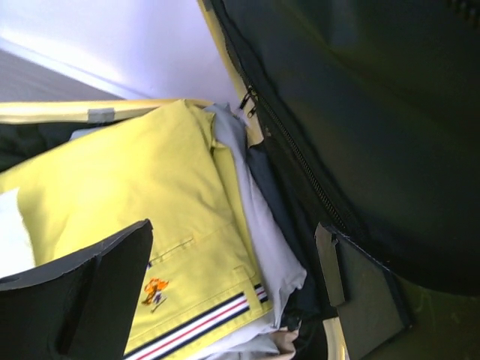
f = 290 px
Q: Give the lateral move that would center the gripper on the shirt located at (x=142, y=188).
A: left 10 cm
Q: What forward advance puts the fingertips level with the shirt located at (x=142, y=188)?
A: about 11 cm
